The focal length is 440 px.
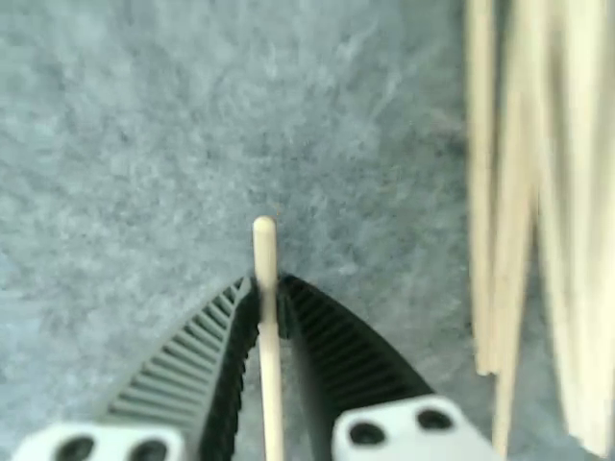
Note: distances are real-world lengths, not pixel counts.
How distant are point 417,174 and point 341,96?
0.03 metres

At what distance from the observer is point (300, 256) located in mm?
145

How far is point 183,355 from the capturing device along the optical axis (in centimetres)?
9.5

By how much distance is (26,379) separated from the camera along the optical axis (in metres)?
0.16

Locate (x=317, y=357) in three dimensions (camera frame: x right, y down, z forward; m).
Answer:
(0.004, 0.029, 0.098)

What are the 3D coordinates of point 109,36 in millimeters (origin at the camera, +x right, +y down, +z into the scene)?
(-51, -51, 117)

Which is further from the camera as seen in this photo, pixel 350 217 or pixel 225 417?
pixel 350 217

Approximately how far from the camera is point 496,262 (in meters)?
0.15

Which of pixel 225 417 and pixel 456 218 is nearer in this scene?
pixel 225 417

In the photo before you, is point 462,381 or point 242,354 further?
point 462,381

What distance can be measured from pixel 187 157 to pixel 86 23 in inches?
1.69

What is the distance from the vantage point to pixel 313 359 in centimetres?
9.8

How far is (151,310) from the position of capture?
0.15m

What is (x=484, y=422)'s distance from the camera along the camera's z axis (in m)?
0.18

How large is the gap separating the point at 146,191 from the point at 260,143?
1.51 inches

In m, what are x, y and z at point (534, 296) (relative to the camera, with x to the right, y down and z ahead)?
(0.084, 0.024, 0.157)

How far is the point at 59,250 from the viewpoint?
142 millimetres

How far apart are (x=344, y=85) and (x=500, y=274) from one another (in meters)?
0.08

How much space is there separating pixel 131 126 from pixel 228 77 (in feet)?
0.10

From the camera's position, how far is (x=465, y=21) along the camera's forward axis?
120mm

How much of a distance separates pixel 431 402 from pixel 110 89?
0.370 ft
